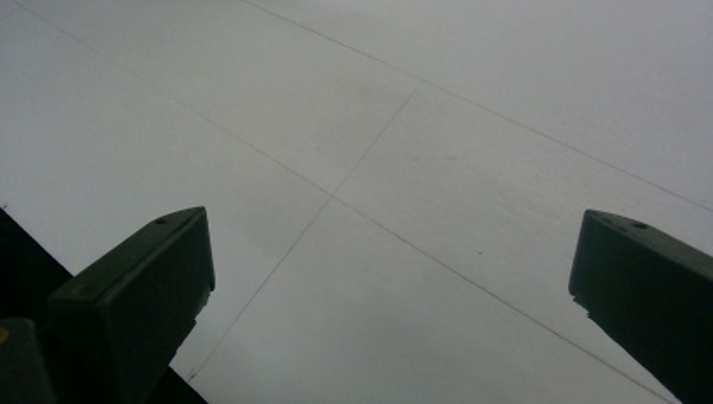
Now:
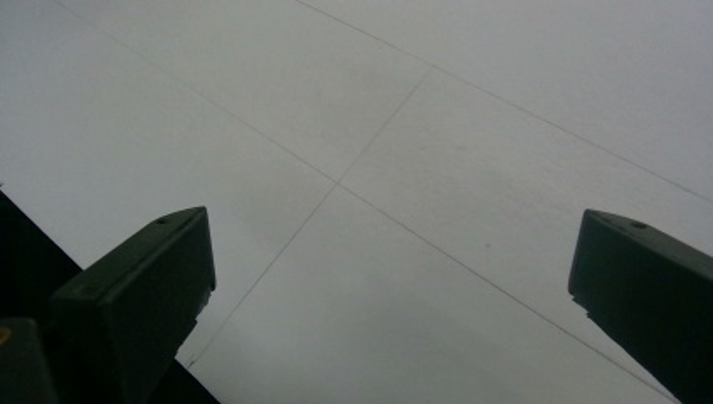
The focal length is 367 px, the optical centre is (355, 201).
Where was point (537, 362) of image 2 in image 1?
[532, 367]
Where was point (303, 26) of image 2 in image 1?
[297, 45]
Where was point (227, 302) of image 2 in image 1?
[227, 314]
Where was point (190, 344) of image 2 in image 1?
[190, 356]
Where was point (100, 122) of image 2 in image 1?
[101, 142]
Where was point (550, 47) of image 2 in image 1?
[535, 60]
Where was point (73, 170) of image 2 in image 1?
[75, 190]
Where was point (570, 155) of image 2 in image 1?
[558, 163]
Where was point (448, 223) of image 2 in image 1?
[441, 231]
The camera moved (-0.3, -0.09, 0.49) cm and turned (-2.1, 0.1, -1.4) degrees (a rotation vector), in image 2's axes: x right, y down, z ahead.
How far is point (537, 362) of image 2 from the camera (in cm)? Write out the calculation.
Same point in image 1: (532, 367)
Lens distortion: small
Corrected for the turn = (532, 367) rotated by (2.1, -0.1, 1.4) degrees = (525, 355)
Disparity in x = 525 − 537 = -12 px
Pixels from centre = 525 − 355 = 170 px
Depth = (focal length × move right − pixels from centre × move ahead) / disparity = (367 × (-0.3) − 170 × 0.49) / (-12) = (-110.1 − 83.3) / (-12) = -193.4 / (-12) = 16.1 cm
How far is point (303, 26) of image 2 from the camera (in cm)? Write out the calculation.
Same point in image 1: (297, 45)
Lens distortion: small
Corrected for the turn = (297, 45) rotated by (2.1, -0.1, 1.4) degrees = (299, 27)
Disparity in x = 299 − 303 = -4 px, too small to triangulate
Depth by eye ≈ 23.5 cm
